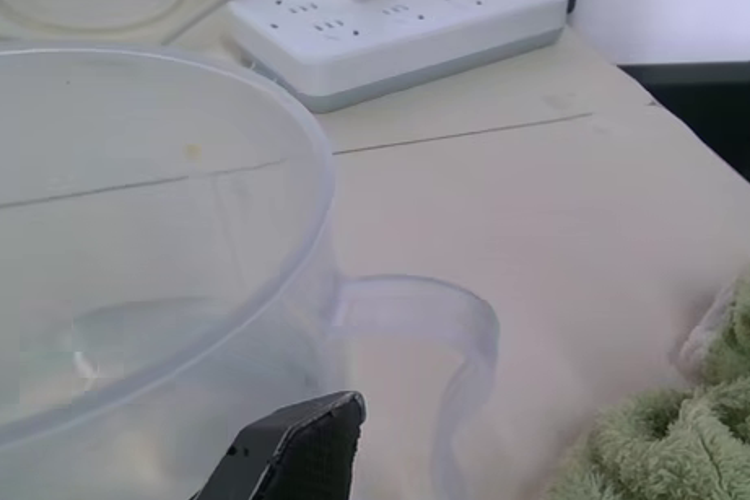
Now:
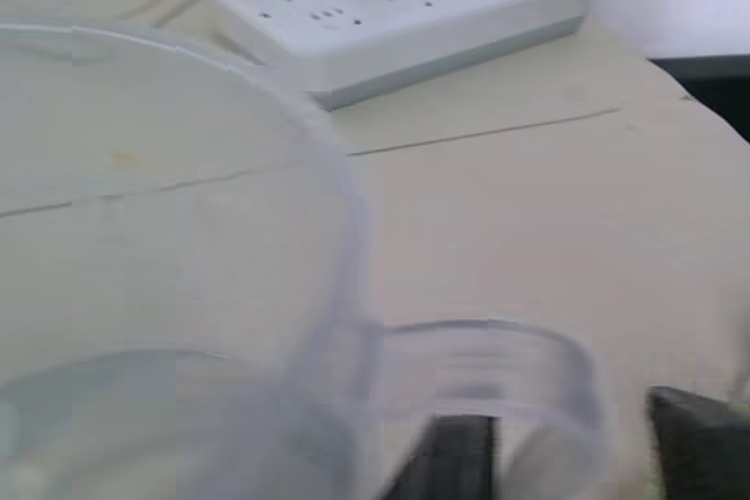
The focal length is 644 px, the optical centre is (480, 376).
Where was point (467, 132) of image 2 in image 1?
[453, 132]
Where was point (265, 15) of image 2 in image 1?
[274, 26]
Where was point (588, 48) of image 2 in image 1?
[565, 57]
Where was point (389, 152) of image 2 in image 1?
[383, 149]
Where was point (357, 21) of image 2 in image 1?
[355, 32]
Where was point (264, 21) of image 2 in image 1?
[273, 32]
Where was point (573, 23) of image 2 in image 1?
[552, 35]
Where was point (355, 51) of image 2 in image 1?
[354, 59]
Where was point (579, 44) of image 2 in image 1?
[558, 54]
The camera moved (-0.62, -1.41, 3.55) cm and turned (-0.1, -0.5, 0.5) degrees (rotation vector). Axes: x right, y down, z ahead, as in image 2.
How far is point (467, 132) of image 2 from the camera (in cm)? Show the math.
Match in image 1: (453, 132)
Lens distortion: small
Corrected for the turn = (453, 132) rotated by (0.1, 0.5, -0.5) degrees = (456, 131)
Shift in x = 456 − 467 = -11 px
Pixels from centre = 456 − 480 = -24 px
Depth = (focal length × move right − pixels from centre × move ahead) / shift = (644 × (-0.62) − (-24) × 3.55) / (-11) = (-399.28 − (-85.2)) / (-11) = -314.08 / (-11) = 28.6 cm
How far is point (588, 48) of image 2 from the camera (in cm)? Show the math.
Match in image 1: (565, 57)
Lens distortion: small
Corrected for the turn = (565, 57) rotated by (0.1, 0.5, -0.5) degrees = (568, 54)
Shift in x = 568 − 588 = -20 px
Pixels from centre = 568 − 480 = 88 px
Depth = (focal length × move right − pixels from centre × move ahead) / shift = (644 × (-0.62) − 88 × 3.55) / (-20) = (-399.28 − 312.4) / (-20) = -711.68 / (-20) = 35.6 cm
